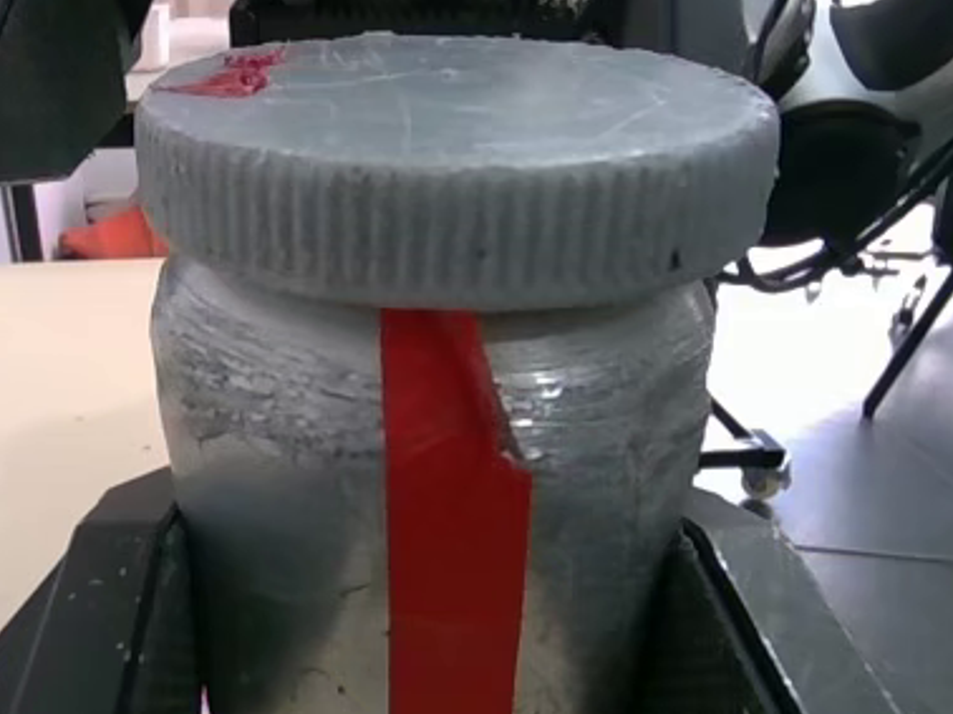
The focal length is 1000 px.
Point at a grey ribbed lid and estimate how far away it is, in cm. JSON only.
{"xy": [462, 175], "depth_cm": 6.0}
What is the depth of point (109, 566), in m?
0.08
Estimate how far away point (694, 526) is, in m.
0.08
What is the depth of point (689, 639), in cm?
7.4
